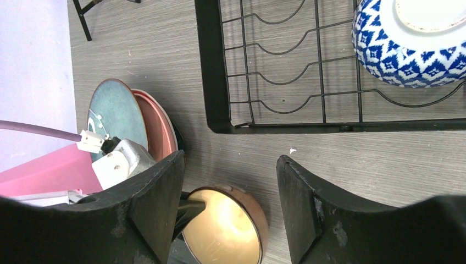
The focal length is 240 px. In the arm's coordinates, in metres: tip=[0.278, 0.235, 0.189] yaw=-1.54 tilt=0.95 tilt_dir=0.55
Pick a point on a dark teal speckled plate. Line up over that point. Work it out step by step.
Dark teal speckled plate: pixel (115, 120)
Spot straight below the gripper: (312, 135)
Gap right in the image ≈ -0.342 m
Gap up in the image ≈ 0.012 m
Image right, in the arm's axes = (cos(yaw), sin(yaw)) = (cos(-1.54), sin(-1.54)) = (0.031, -1.000)
Image up, in the arm's axes = (-sin(yaw), cos(yaw)) = (1.000, 0.031)
Move = gap right · image right + gap up · image up = -0.342 · (0.031, -1.000) + 0.012 · (1.000, 0.031) = (0.001, 0.342) m
New position = tip + move = (0.278, 0.235) + (0.001, 0.342) = (0.279, 0.577) m
Distance to move = √(0.001² + 0.342²) = 0.342 m
Already lined up (within 0.02 m)? 0.342 ≥ 0.02, so no
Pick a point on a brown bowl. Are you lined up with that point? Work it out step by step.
Brown bowl: pixel (225, 235)
Spot straight below the gripper: (312, 135)
Gap right in the image ≈ -0.121 m
Gap up in the image ≈ -0.158 m
Image right, in the arm's axes = (cos(yaw), sin(yaw)) = (cos(-1.54), sin(-1.54)) = (0.031, -1.000)
Image up, in the arm's axes = (-sin(yaw), cos(yaw)) = (1.000, 0.031)
Move = gap right · image right + gap up · image up = -0.121 · (0.031, -1.000) + (-0.158) · (1.000, 0.031) = (-0.162, 0.116) m
New position = tip + move = (0.278, 0.235) + (-0.162, 0.116) = (0.116, 0.351) m
Distance to move = √((-0.162)² + 0.116²) = 0.199 m
Lined up (within 0.02 m)? 0.199 ≥ 0.02, so no
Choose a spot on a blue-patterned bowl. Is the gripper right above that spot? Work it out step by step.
Blue-patterned bowl: pixel (408, 37)
Spot straight below the gripper: (312, 135)
Gap right in the image ≈ 0.090 m
Gap up in the image ≈ 0.085 m
Image right, in the arm's axes = (cos(yaw), sin(yaw)) = (cos(-1.54), sin(-1.54)) = (0.031, -1.000)
Image up, in the arm's axes = (-sin(yaw), cos(yaw)) = (1.000, 0.031)
Move = gap right · image right + gap up · image up = 0.090 · (0.031, -1.000) + 0.085 · (1.000, 0.031) = (0.088, -0.087) m
New position = tip + move = (0.278, 0.235) + (0.088, -0.087) = (0.366, 0.148) m
Distance to move = √(0.088² + (-0.087)²) = 0.124 m
Lined up (within 0.02 m)? 0.124 ≥ 0.02, so no
